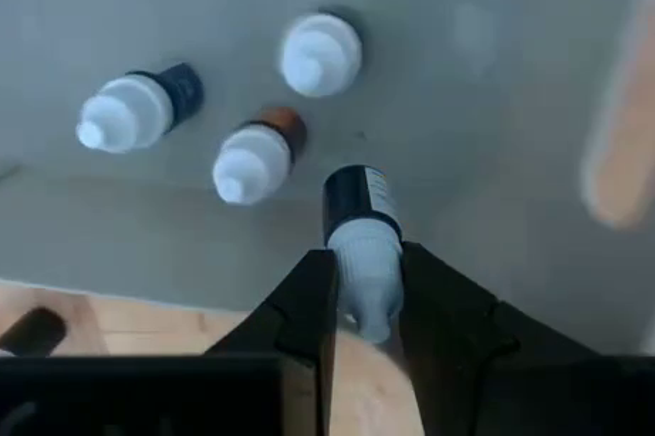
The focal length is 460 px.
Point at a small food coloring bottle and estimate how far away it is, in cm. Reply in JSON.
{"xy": [360, 199], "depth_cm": 11.2}
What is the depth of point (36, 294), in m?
0.187
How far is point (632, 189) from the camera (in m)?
0.144
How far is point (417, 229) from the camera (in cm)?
15.6
